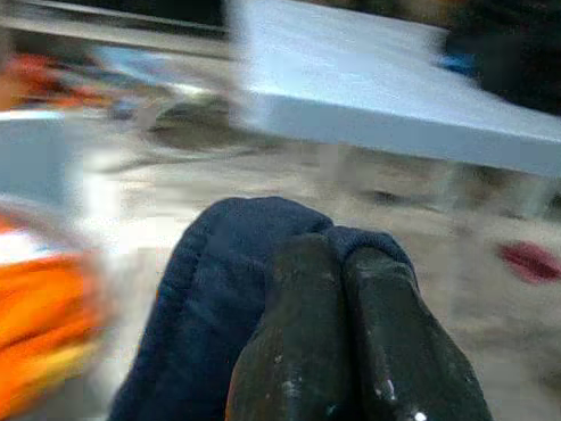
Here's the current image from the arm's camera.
The navy cloth near (205, 303) sits 10.9 cm from the camera.
Pixel (40, 363) lies at roughly 31.0 cm from the camera.
Measured point to point, pixel (217, 320) and the navy cloth near (205, 303) are 0.5 cm apart.
Pixel (203, 346) lies at roughly 10.8 cm from the camera.
